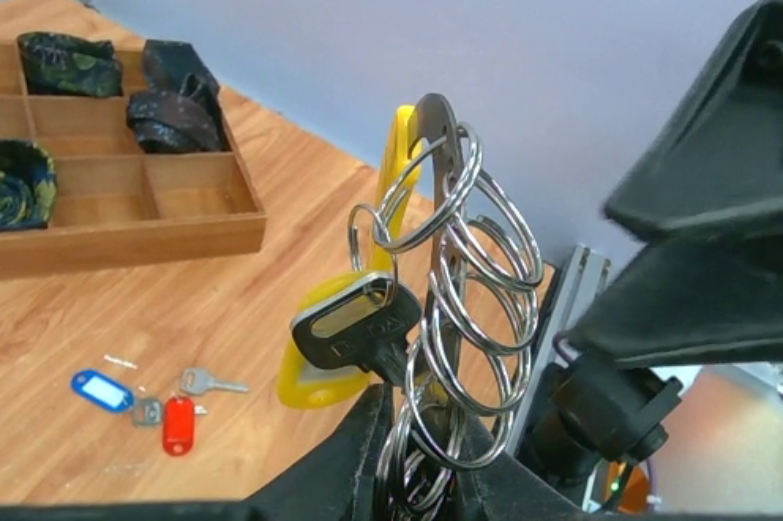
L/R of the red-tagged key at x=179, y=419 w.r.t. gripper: left
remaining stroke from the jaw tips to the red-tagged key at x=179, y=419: 16.1 cm
